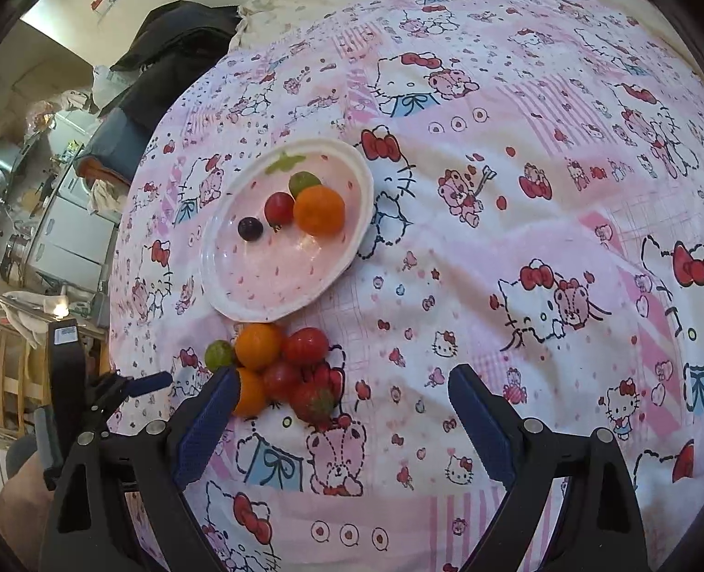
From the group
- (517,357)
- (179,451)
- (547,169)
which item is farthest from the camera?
(547,169)

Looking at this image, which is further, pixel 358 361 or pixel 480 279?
pixel 358 361

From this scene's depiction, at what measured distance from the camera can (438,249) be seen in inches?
7.25

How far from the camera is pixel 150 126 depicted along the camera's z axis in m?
0.456

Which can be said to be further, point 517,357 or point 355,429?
point 355,429

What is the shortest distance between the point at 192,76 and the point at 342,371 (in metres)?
1.063

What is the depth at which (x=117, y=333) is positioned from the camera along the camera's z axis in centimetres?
34.6

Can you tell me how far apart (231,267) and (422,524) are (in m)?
0.285

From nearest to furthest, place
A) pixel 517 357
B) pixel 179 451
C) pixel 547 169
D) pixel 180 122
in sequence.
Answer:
pixel 179 451 → pixel 517 357 → pixel 547 169 → pixel 180 122

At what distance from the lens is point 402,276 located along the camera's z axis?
19.8 centimetres

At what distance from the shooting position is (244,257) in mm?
285

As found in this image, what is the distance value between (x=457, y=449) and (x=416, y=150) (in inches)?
8.97

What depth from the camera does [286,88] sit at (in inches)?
14.40

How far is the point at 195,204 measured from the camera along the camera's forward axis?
1.101 feet

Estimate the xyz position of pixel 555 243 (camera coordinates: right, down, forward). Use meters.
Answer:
(0.136, -0.029, 0.153)

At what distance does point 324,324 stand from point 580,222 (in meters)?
0.212

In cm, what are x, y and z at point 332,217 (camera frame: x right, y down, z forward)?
(-1.6, -5.6, 22.6)

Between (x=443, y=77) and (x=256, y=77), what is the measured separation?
40.2cm

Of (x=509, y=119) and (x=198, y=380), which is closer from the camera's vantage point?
(x=509, y=119)

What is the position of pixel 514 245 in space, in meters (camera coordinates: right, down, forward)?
(0.111, -0.028, 0.170)

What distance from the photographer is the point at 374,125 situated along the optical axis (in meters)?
0.239

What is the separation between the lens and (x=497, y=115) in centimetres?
19.3

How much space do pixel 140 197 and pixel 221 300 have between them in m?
0.337
